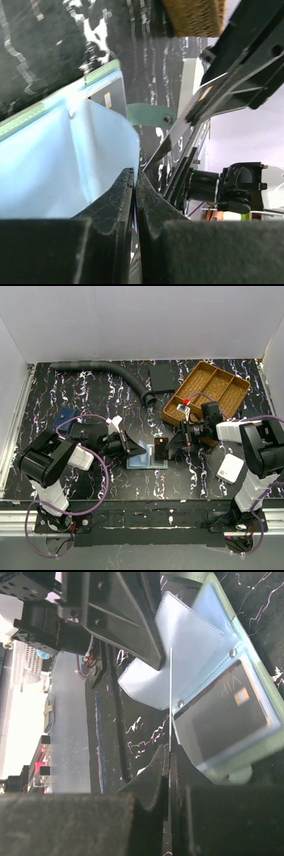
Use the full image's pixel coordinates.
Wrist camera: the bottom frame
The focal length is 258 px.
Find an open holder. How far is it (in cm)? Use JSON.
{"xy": [254, 743], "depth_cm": 16.8}
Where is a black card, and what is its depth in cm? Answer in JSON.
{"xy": [225, 710], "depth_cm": 19.1}
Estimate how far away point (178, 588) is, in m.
0.29
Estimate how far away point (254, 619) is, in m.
0.19
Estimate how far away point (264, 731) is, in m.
0.16
